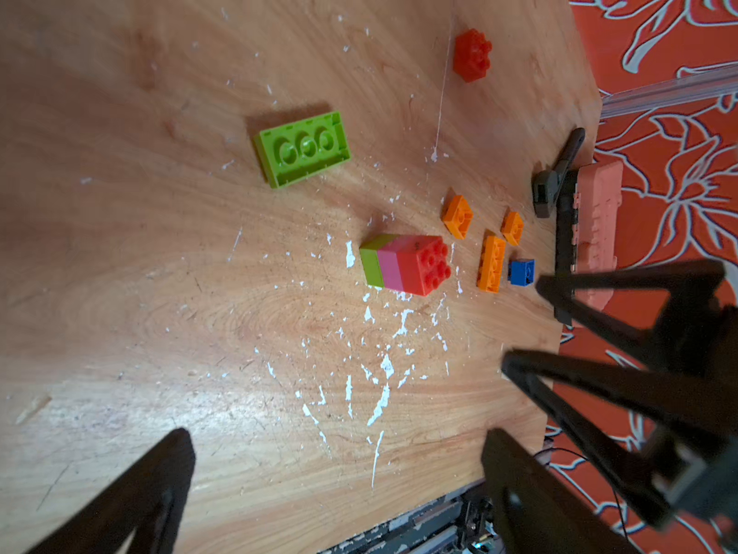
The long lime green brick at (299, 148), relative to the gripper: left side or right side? left
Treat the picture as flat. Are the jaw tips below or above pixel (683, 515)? above
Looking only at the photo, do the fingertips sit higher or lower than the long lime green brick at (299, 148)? lower
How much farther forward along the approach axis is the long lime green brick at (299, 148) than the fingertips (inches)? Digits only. 5.7
